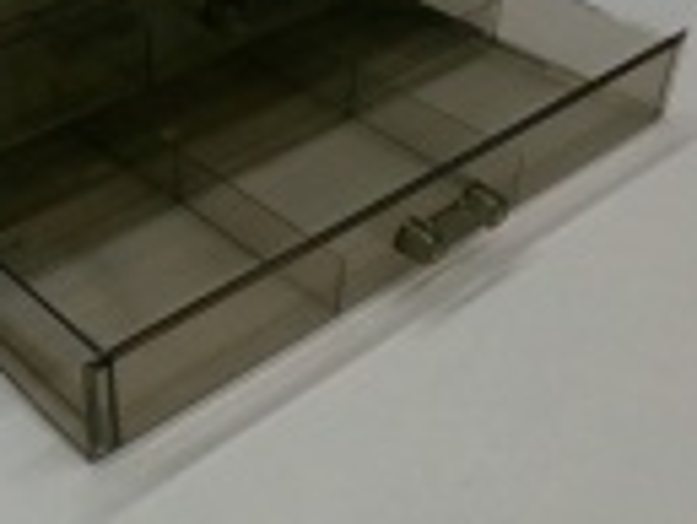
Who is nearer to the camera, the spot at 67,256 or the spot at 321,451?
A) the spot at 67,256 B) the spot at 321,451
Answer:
B) the spot at 321,451
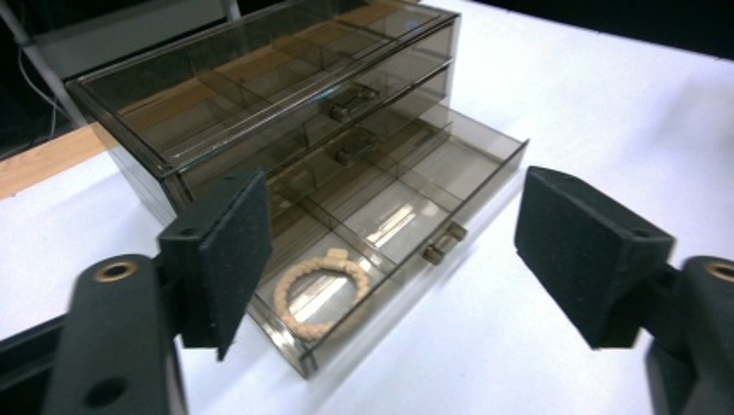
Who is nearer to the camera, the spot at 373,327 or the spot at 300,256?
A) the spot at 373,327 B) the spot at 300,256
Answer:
A) the spot at 373,327
